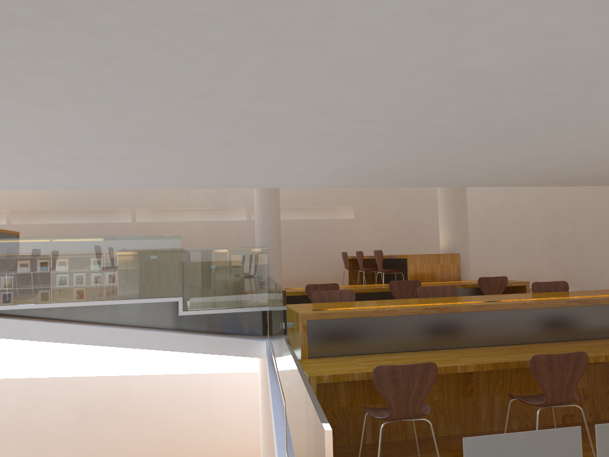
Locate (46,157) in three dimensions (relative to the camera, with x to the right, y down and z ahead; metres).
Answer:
(-0.58, -0.16, 1.18)

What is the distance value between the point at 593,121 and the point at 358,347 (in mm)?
2954

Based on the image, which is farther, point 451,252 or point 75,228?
point 75,228

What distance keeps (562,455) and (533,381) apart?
7.24ft

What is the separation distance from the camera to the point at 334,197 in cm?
1082

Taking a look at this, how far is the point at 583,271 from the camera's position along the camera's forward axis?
7.45 metres

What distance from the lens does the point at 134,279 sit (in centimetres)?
638

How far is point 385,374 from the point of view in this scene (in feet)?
9.66

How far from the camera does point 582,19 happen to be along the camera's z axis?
21.7 inches

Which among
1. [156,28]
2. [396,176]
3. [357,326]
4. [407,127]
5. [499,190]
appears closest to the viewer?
[156,28]

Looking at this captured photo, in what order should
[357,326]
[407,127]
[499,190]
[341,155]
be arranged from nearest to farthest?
[407,127]
[341,155]
[357,326]
[499,190]

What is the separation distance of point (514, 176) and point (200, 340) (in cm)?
542

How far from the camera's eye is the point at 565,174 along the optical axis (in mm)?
1693

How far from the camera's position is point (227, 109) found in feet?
2.75

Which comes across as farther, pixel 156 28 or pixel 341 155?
pixel 341 155

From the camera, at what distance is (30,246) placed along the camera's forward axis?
6.11 m

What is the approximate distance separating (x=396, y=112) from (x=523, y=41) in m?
0.30

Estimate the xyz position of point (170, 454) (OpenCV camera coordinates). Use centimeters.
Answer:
(-253, 426, 994)

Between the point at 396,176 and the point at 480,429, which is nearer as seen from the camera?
the point at 396,176

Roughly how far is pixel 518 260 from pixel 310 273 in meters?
3.91

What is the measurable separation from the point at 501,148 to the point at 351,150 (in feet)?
1.16

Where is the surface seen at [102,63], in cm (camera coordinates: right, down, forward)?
(-24, -20, 63)

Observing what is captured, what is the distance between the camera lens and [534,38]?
0.60 metres
